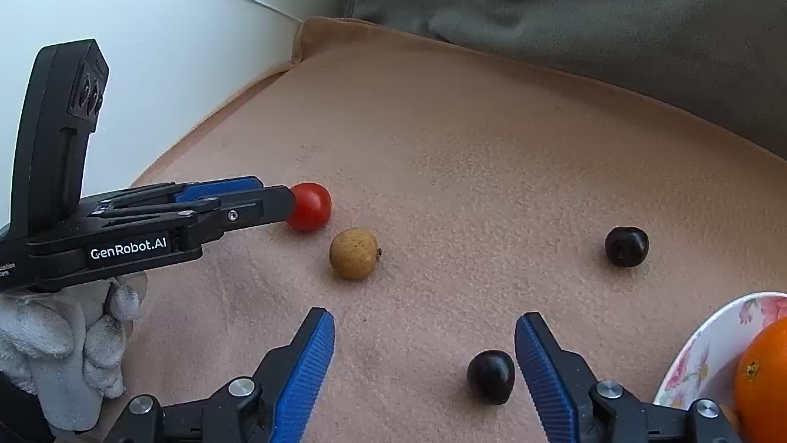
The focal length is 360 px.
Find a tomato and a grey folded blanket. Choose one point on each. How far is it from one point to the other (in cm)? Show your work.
Tomato: at (310, 205), depth ≈ 21.6 cm
Grey folded blanket: at (595, 29), depth ≈ 22.6 cm
Gap across the image ≈ 24.5 cm
Depth gap = 22.6 − 21.6 = 1.0 cm
Total distance = √(gap across the image² + depth gap²) = √(24.5² + 1.0²) = 24.5 cm
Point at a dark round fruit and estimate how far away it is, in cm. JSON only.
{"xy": [490, 376], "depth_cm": 13.7}
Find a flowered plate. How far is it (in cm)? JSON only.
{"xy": [706, 341], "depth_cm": 11.8}
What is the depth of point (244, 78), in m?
0.357
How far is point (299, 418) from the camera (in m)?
0.076
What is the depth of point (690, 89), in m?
0.205
